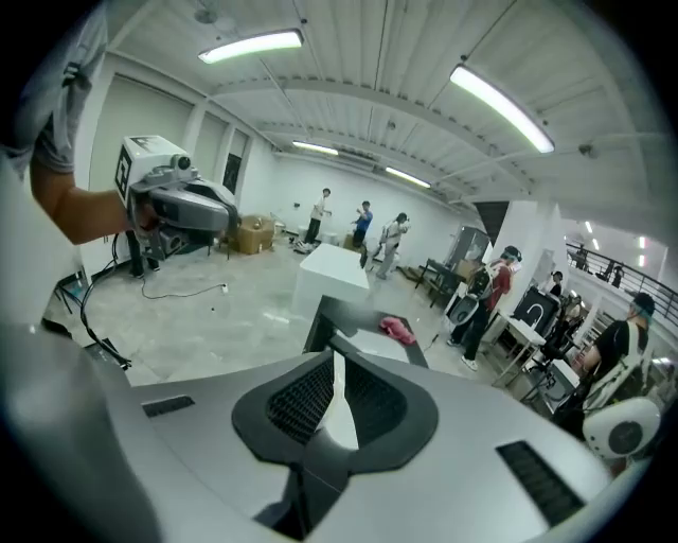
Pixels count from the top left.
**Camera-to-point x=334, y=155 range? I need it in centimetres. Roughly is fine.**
403 centimetres

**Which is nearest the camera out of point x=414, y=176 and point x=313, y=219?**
point x=414, y=176

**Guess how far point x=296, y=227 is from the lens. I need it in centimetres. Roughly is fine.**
515 centimetres

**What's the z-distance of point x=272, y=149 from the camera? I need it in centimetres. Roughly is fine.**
400 centimetres

